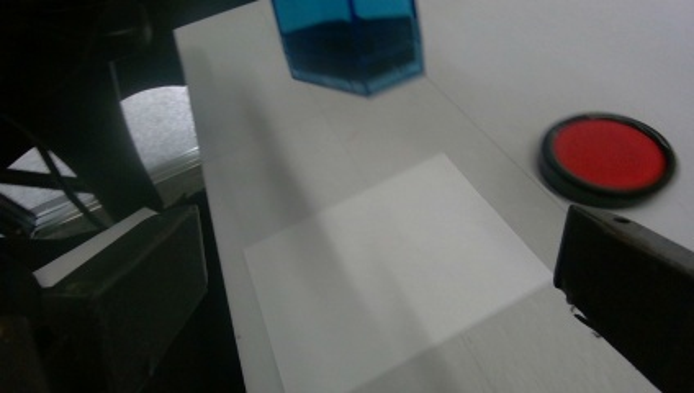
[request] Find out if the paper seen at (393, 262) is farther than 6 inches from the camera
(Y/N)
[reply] Y
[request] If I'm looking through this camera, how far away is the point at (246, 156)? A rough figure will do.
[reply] 11 inches
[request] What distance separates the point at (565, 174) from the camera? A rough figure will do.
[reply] 8 inches
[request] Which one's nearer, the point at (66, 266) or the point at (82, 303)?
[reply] the point at (82, 303)
